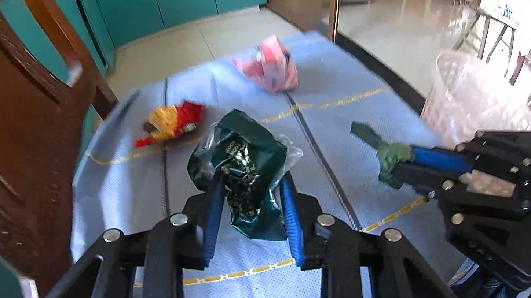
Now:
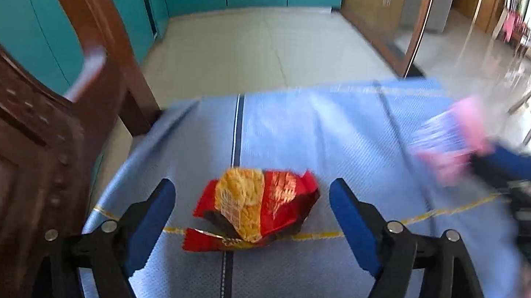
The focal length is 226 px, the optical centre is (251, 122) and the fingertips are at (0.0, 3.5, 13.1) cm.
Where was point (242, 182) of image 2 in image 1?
[163, 113]
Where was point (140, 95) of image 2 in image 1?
[104, 90]
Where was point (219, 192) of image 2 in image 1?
[151, 118]
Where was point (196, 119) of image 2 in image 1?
[140, 98]
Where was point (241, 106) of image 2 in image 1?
[166, 83]
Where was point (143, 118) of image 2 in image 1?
[108, 104]
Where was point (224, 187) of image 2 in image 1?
[154, 116]
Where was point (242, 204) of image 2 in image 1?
[165, 123]
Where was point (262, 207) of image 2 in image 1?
[176, 123]
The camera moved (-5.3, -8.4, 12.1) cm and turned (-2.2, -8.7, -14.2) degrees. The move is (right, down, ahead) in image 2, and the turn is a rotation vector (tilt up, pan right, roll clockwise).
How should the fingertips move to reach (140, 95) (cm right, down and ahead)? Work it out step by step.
In image 1: (104, 90)
Lens distortion: too large to triangulate
Depth by eye ≈ 19.2 cm
Right of the camera ≈ -10.4 cm
Down from the camera ≈ -2.5 cm
Offset = (right, down, depth) − fingertips = (-10.4, -2.5, 19.2) − (0.0, 3.5, 13.1) = (-10.4, -6.0, 6.1) cm
Is that point where the fingertips would close? no
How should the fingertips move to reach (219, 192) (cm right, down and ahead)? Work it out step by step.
In image 1: (151, 118)
Lens distortion: too large to triangulate
Depth by eye ≈ 14.2 cm
Right of the camera ≈ -2.1 cm
Down from the camera ≈ 4.6 cm
Offset = (right, down, depth) − fingertips = (-2.1, 4.6, 14.2) − (0.0, 3.5, 13.1) = (-2.1, 1.1, 1.1) cm
Is that point where the fingertips would close? maybe
